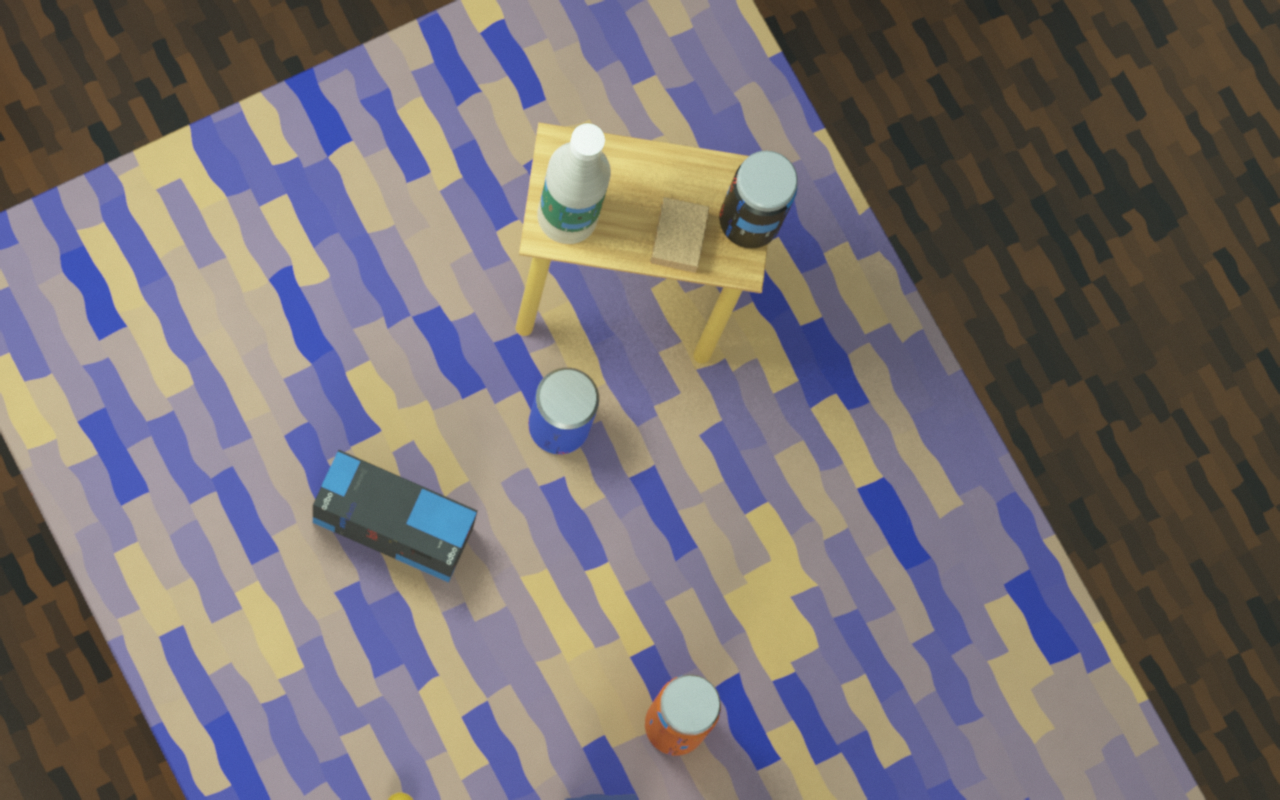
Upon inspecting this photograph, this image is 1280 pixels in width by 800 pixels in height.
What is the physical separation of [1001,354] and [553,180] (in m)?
1.385

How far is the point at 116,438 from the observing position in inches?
135.18

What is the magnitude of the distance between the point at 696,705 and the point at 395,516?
1.205ft

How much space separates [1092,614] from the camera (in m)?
3.496

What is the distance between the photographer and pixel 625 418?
3.496 metres

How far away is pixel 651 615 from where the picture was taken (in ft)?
11.305

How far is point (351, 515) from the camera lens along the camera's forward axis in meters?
3.348

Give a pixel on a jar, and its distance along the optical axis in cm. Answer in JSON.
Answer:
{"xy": [682, 714], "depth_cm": 327.7}

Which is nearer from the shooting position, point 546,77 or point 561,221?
point 561,221

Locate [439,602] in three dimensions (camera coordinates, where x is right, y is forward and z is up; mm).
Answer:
(-210, 3426, -212)

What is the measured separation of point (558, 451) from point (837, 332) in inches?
13.28

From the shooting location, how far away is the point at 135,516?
3.415m

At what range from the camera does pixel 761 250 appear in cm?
323.3

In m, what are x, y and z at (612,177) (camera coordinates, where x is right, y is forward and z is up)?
(-0.027, 3.236, 0.221)

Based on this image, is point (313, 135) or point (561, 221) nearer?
point (561, 221)

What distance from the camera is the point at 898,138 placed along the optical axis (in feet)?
14.418

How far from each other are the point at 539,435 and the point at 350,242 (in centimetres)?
30.2

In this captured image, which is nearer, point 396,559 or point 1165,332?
point 396,559
